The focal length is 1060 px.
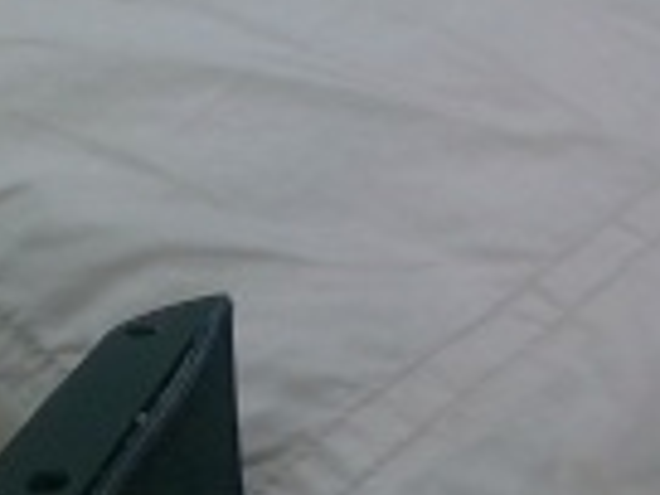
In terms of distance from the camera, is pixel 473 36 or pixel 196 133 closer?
pixel 196 133

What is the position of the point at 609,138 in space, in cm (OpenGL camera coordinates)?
(4.2, 1.6, -15.6)

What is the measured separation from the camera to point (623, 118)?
15.9cm

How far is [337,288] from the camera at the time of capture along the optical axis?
0.129 metres

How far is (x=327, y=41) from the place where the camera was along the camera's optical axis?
0.158 meters

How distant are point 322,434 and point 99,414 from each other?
0.091ft

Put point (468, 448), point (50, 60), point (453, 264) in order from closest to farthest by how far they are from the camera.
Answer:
point (468, 448) < point (453, 264) < point (50, 60)

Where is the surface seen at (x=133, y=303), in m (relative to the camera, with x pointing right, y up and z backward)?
(-0.019, -0.006, -0.107)

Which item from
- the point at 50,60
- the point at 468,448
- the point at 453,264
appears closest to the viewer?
the point at 468,448

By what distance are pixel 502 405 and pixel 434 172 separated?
0.155 ft

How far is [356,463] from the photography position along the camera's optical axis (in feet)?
0.319

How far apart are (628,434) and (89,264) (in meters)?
0.058

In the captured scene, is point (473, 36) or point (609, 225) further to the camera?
point (473, 36)

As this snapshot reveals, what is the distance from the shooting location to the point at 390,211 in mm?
139

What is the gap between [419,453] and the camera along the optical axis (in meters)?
0.099

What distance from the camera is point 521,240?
139 mm

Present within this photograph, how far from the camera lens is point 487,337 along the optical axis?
11.4cm

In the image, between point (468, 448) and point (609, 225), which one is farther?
point (609, 225)

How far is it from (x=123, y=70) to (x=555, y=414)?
7.7cm

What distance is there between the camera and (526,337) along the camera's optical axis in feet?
0.378

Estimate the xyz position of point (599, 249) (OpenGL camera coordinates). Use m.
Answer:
(0.037, 0.000, -0.141)
